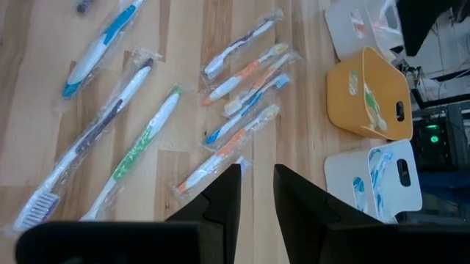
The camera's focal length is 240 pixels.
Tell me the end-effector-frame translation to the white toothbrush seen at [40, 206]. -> Left by 16.1 cm / down by 6.2 cm / forward by 5.5 cm.
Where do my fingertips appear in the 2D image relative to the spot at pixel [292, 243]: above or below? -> Above.
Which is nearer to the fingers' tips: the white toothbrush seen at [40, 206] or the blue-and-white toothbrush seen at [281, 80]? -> The white toothbrush.
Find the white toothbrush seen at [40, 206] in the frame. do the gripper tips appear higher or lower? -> Higher.
